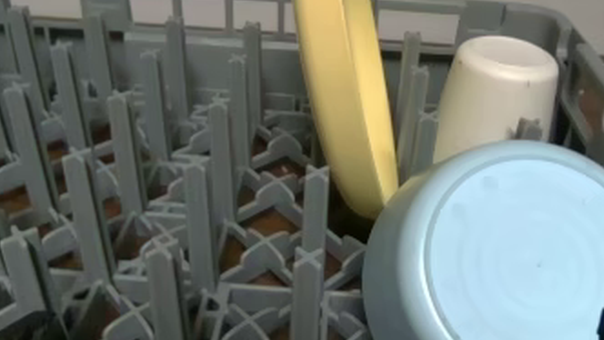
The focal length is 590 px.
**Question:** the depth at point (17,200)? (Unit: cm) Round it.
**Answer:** 37 centimetres.

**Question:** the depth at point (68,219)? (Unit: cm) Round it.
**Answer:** 36 centimetres.

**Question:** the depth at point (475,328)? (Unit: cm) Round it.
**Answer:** 20 centimetres.

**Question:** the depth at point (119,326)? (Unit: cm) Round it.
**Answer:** 28 centimetres.

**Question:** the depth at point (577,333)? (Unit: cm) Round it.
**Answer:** 19 centimetres.

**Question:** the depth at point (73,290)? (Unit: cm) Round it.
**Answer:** 30 centimetres.

